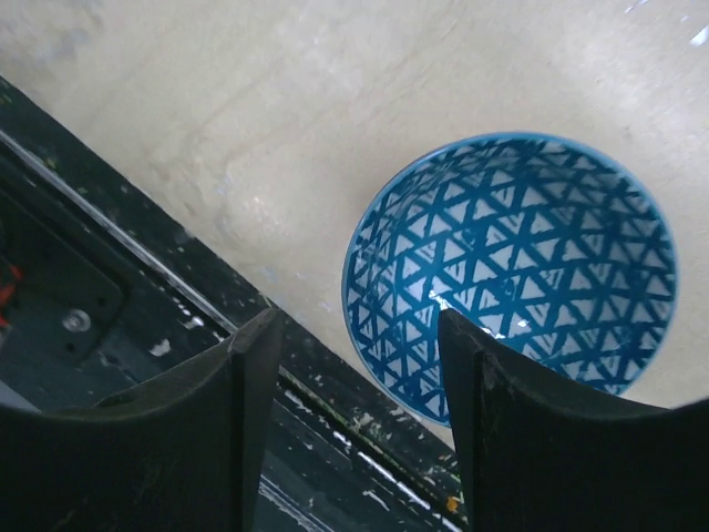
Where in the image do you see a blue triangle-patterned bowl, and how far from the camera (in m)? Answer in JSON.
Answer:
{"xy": [521, 266], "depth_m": 0.197}

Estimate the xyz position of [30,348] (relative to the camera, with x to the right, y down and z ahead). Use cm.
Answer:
(-20.9, 4.8, 27.0)

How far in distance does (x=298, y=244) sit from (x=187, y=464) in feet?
0.577

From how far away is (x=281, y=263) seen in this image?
0.243 m

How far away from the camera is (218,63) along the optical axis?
0.719 ft

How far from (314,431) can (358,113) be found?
0.187m

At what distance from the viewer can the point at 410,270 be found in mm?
201

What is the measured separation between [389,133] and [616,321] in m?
0.132

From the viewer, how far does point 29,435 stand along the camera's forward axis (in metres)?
0.041

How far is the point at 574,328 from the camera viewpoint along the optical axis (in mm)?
185

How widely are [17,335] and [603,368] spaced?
0.326 meters

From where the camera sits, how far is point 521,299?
0.654 ft

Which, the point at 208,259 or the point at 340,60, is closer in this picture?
the point at 340,60

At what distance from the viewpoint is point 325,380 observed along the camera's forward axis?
10.28 inches

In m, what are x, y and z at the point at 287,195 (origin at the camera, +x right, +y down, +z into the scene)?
(-0.040, -0.041, 0.232)

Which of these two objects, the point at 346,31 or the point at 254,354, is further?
the point at 346,31

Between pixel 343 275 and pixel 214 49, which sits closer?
pixel 343 275

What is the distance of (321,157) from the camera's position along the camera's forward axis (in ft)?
0.737
